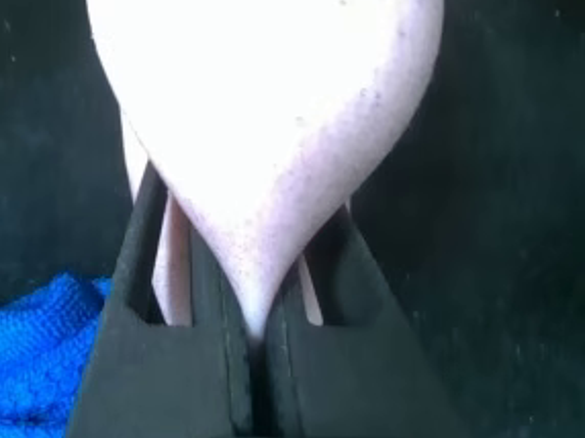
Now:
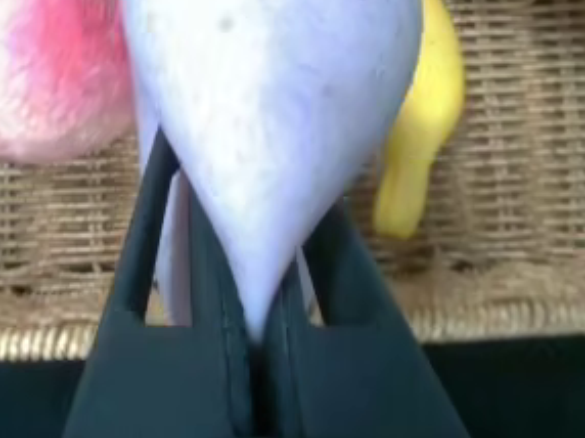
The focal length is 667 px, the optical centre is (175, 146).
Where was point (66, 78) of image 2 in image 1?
out of view
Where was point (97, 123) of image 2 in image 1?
out of view
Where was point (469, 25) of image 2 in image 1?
out of view
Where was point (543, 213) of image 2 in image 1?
out of view
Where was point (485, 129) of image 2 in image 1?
out of view
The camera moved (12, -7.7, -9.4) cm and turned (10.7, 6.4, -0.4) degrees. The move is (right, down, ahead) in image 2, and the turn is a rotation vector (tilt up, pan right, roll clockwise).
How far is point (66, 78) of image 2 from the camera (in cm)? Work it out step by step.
Match in image 1: out of view, so can't triangulate
Depth by eye: about 17.7 cm
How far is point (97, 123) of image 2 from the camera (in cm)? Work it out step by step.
Match in image 1: out of view, so can't triangulate
Depth by eye: about 18.9 cm
